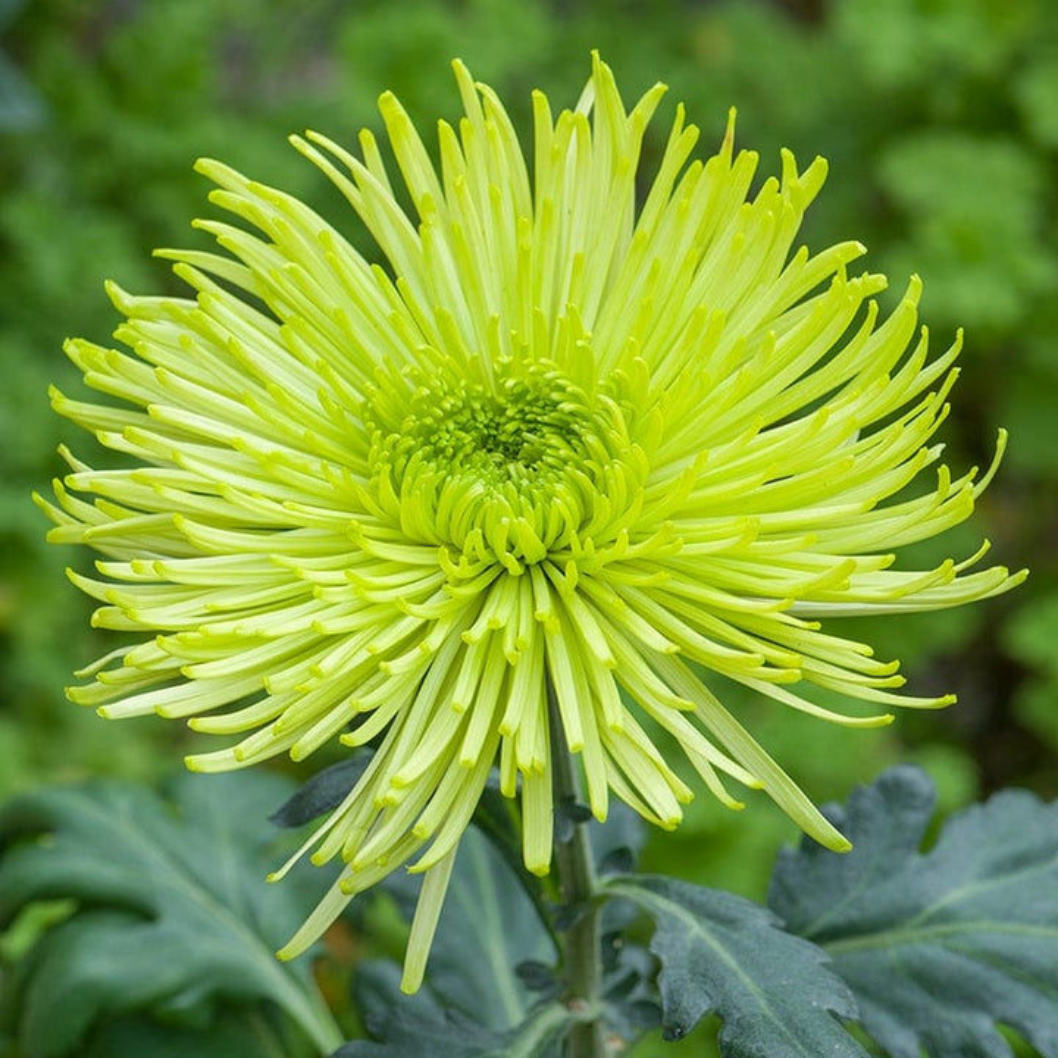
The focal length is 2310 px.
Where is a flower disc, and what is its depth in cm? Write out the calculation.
Pixel: (512, 478)
Opposite edges: (56, 537), (945, 412)
Apparent span = √((945 - 56)² + (537 - 412)²) = 898 px
Actual span ≈ 12.3 cm
Depth = focal length · actual span / apparent span = 2310 · 12.3 / 898 = 31.6 cm
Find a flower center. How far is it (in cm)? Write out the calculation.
Pixel: (498, 462)
Opposite edges: (372, 465), (625, 459)
Apparent span = √((625 - 372)² + (465 - 459)²) = 253 px
Actual span ≈ 3.6 cm
Depth = focal length · actual span / apparent span = 2310 · 3.6 / 253 = 32.9 cm
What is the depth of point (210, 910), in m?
0.423
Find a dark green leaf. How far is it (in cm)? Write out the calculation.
Pixel: (739, 974)
Opposite edges: (613, 877), (863, 1057)
Apparent span = √((863 - 613)² + (1057 - 877)²) = 308 px
Actual span ≈ 4.3 cm
Depth = focal length · actual span / apparent span = 2310 · 4.3 / 308 = 32.2 cm
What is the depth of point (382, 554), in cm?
31.4
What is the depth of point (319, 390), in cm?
32.9
